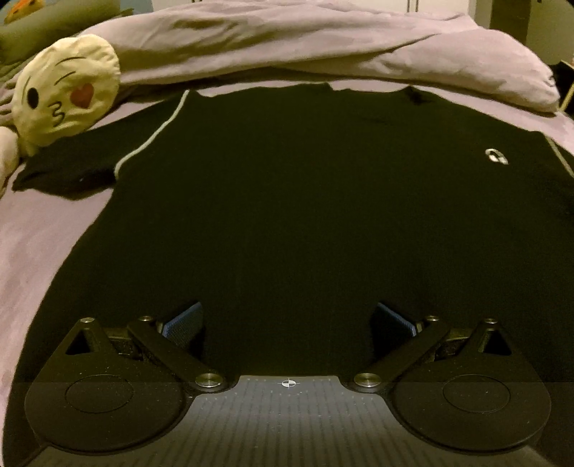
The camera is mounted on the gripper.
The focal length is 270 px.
| black knit sweater pixel | (305, 216) |
| the surface at (98, 144) depth value (inches) | 13.2 |
| direct distance the surface at (357, 36)–the bunched purple duvet @ (305, 47) (inches) | 4.2 |
| the surface at (113, 155) range from camera (inches) | 11.5 |
| small white logo visible | YES |
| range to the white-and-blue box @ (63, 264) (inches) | no white-and-blue box in view |
